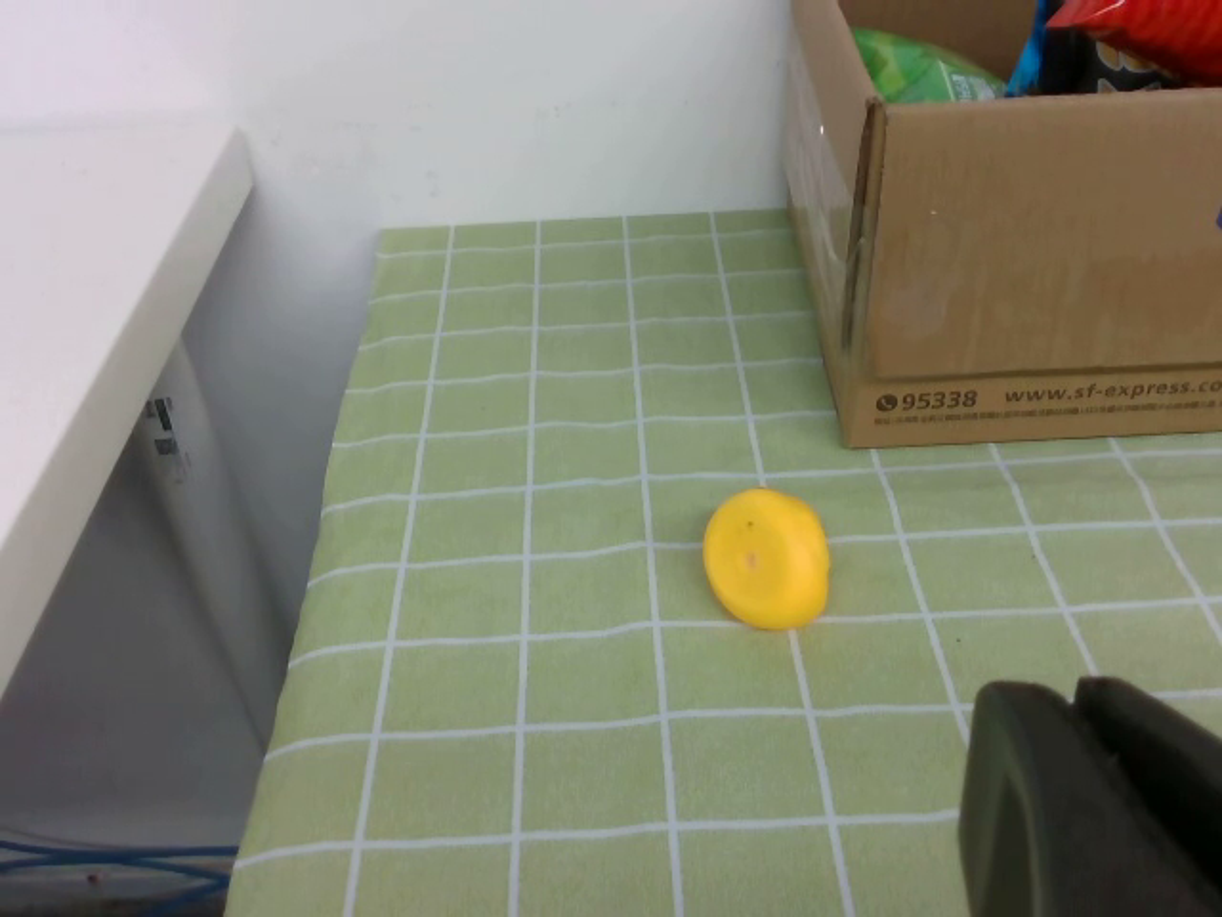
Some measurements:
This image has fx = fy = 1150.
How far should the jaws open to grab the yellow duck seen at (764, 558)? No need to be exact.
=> 4 centimetres
